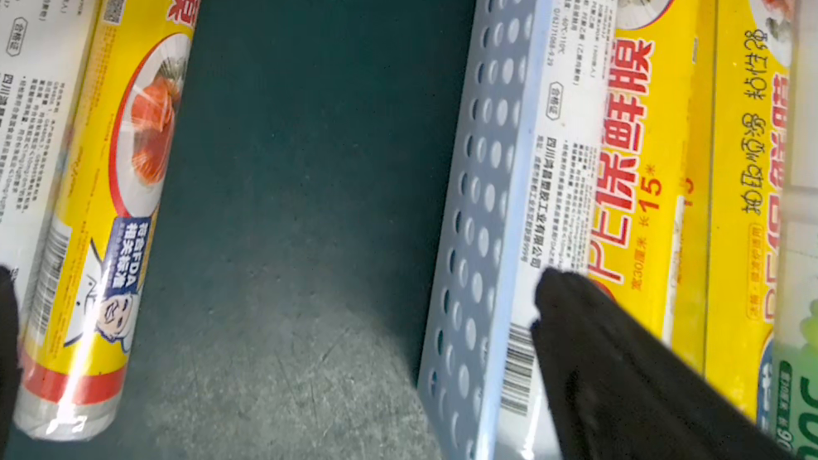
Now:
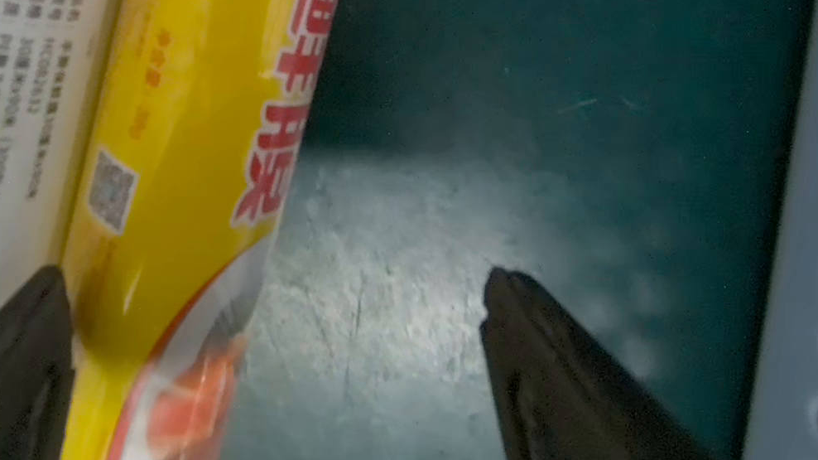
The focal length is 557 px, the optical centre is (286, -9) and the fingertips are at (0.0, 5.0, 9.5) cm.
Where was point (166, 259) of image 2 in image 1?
[138, 34]
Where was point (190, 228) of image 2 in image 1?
[148, 21]
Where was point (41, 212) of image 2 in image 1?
[84, 18]
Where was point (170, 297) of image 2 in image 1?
[140, 51]
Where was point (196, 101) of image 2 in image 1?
out of view
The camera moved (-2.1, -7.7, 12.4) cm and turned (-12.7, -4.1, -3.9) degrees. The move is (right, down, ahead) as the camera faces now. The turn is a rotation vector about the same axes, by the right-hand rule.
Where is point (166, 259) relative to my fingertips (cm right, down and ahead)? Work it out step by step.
In image 1: (138, 34)
Lens distortion: small
Without the rotation = (138, 34) rotated by (12.7, 4.1, 3.9) degrees = (181, -99)
Shift in y = -99 - 259 = -358 px
Pixels from centre = -99 - (-9) = -90 px
Depth = (focal length * move down - pixels from centre * move ahead) / shift = (557 * (-7.7) - (-90) * 12.4) / (-358) = (-4288.9 - (-1116)) / (-358) = -3172.9 / (-358) = 8.9 cm
Right of the camera ~ -1.9 cm
Down from the camera ~ 4.0 cm
Offset = (right, down, depth) - fingertips = (-1.9, 4.0, 8.9) - (0.0, 5.0, 9.5) = (-1.9, -1.0, -0.6) cm
Between the fingers? maybe
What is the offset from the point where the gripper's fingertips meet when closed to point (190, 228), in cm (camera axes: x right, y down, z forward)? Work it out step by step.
In image 1: (148, 21)
Lens distortion: small
Without the rotation = (148, 21) rotated by (12.7, 4.1, 3.9) degrees = (191, -111)
Shift in y = -111 - 228 = -339 px
Pixels from centre = -111 - (-9) = -102 px
Depth = (focal length * move down - pixels from centre * move ahead) / shift = (557 * (-7.7) - (-102) * 12.4) / (-339) = (-4288.9 - (-1264.8)) / (-339) = -3024.1 / (-339) = 8.9 cm
Right of the camera ~ -1.5 cm
Down from the camera ~ 3.6 cm
Offset = (right, down, depth) - fingertips = (-1.5, 3.6, 8.9) - (0.0, 5.0, 9.5) = (-1.5, -1.4, -0.6) cm
Between the fingers? maybe
